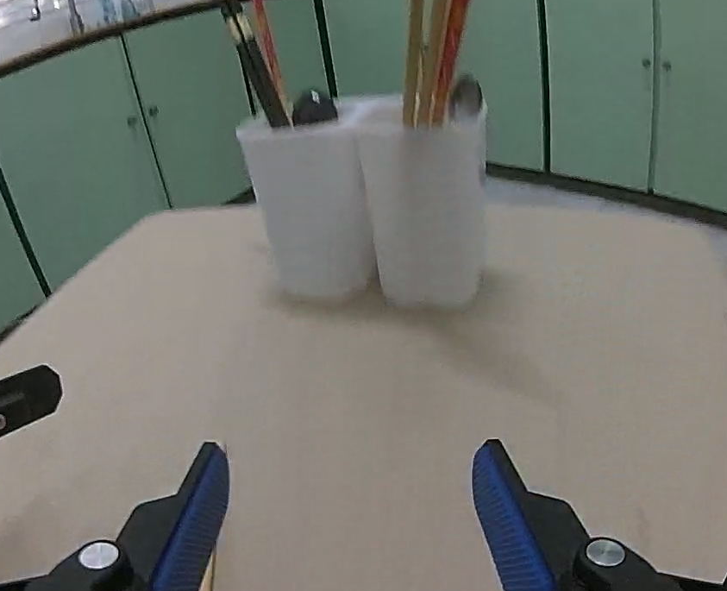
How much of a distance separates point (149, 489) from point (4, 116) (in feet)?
4.544

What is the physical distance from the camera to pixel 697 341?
0.267 m

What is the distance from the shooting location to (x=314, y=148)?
0.292 metres

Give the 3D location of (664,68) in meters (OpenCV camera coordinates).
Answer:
(0.850, -0.645, 1.224)

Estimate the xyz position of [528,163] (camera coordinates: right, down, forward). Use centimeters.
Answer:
(55.9, -45.0, 170.6)

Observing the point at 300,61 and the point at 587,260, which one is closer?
the point at 587,260

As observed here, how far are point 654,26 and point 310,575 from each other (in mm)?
1555

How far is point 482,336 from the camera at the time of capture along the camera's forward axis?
301 millimetres

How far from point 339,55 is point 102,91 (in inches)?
39.12

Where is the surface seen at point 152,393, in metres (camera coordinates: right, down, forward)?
(-0.126, 0.058, 0.296)

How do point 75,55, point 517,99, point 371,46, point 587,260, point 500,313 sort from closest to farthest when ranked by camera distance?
point 500,313
point 587,260
point 75,55
point 517,99
point 371,46

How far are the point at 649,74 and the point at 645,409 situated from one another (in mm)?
1416

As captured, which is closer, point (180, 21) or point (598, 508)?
point (598, 508)

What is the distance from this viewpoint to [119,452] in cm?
25.7

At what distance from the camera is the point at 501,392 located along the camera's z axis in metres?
0.262

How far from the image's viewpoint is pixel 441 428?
247 mm

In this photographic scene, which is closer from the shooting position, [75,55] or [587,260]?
[587,260]

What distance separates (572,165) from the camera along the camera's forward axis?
62.90 inches

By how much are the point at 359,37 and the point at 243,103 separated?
52.2 centimetres

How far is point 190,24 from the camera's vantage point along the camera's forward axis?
58.56 inches

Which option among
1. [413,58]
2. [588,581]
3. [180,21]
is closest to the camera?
[588,581]

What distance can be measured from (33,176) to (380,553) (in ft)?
4.871

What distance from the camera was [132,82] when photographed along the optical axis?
1.388 meters
